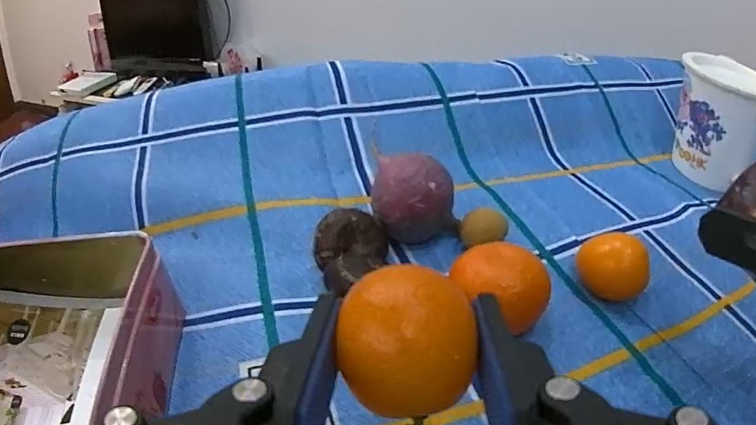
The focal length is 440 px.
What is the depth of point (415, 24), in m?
1.314
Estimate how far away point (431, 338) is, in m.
0.095
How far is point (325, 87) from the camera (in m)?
0.326
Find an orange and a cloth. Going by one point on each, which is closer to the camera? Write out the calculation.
Orange: at (504, 270), depth ≈ 18.6 cm
Cloth: at (229, 169), depth ≈ 27.9 cm
Comparison: 18.6 < 27.9
Closer to the camera: orange
